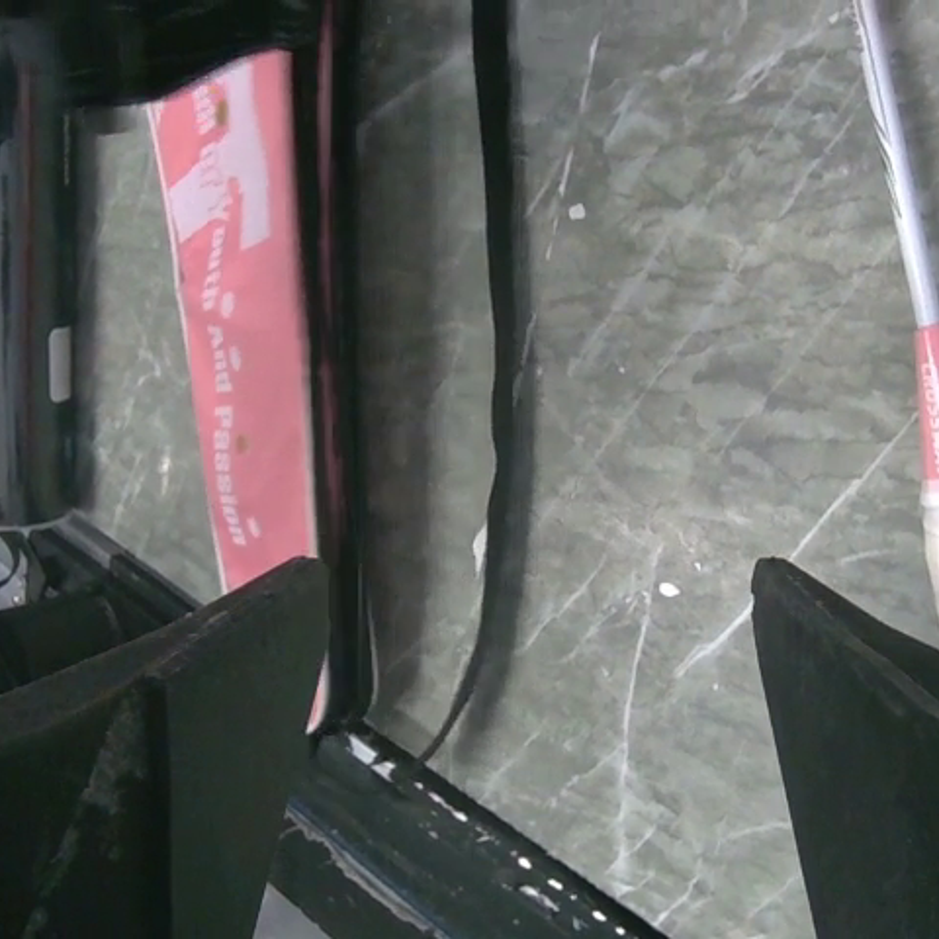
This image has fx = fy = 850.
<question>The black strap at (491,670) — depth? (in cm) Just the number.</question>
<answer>36.3</answer>
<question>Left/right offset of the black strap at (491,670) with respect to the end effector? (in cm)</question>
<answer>left: 2.7</answer>
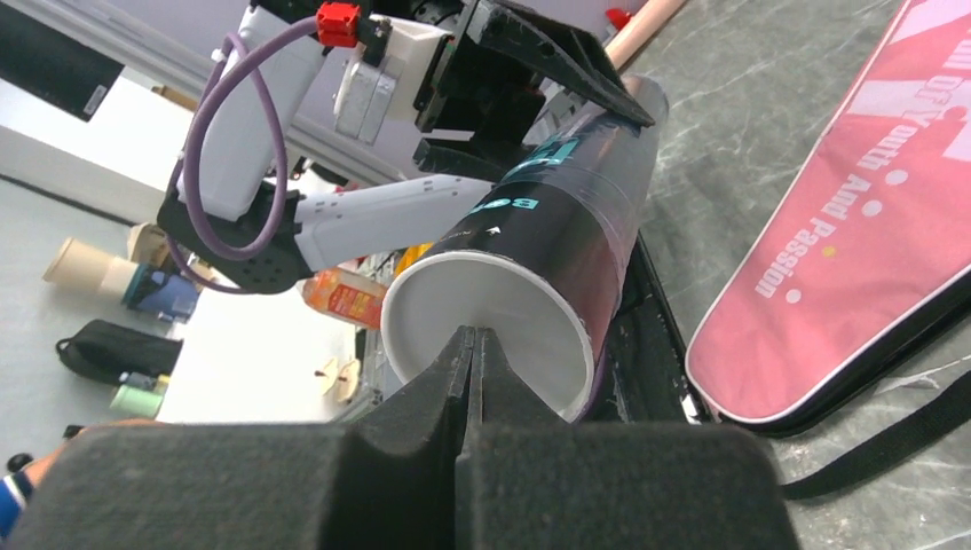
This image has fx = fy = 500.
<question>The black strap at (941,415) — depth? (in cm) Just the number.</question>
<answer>28.0</answer>
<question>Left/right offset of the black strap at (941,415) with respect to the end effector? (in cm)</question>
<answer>right: 26.1</answer>
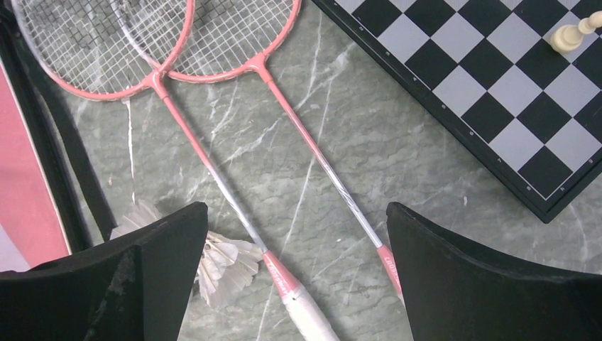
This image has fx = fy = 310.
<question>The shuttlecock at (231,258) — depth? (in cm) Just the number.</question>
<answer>25.8</answer>
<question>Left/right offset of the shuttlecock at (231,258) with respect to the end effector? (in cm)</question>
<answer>left: 5.8</answer>
